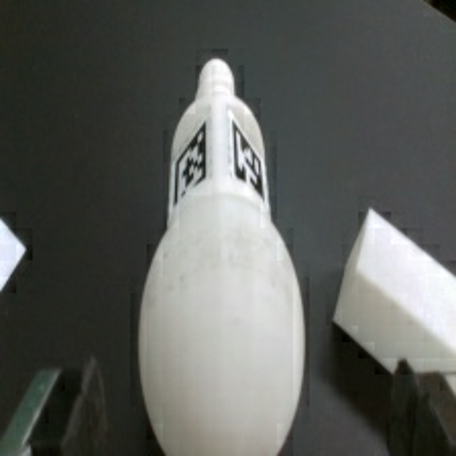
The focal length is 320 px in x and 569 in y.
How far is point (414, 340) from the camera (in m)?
0.137
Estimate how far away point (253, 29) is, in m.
0.225
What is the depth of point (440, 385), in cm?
7.6
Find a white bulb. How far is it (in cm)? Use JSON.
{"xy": [224, 306], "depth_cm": 9.5}
